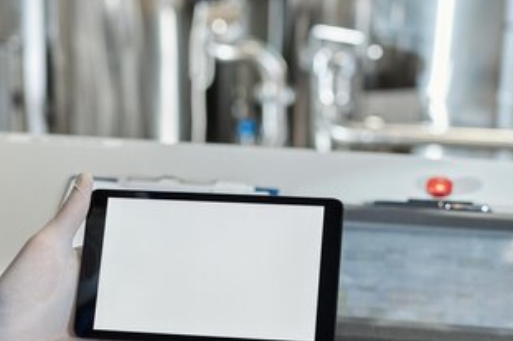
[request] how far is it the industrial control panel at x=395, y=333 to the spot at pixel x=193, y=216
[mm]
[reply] My estimate is 223 mm.
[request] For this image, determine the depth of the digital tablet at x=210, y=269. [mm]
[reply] About 1492 mm from the camera.
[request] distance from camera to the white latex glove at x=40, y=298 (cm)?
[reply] Looks like 150.0 cm.
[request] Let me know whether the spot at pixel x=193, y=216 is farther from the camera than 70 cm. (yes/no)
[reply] Yes
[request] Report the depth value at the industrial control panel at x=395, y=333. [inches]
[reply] I'd say 64.0 in.
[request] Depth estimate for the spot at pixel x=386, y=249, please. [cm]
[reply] Estimated at 168.0 cm.
